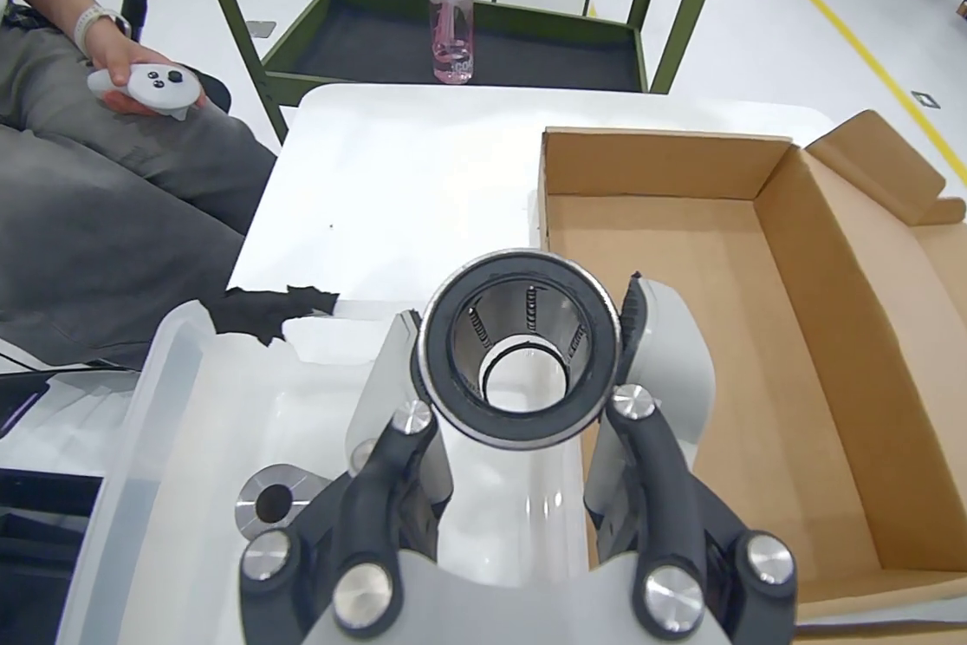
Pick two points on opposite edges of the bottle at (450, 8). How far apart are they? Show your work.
Actual span ≈ 7.1 cm
Edges: (430, 9), (472, 8)
Span in the image = √((472 - 430)² + (9 - 8)²) = 42 px
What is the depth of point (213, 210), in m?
0.508
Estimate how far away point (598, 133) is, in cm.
32.4
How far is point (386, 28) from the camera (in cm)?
85.0
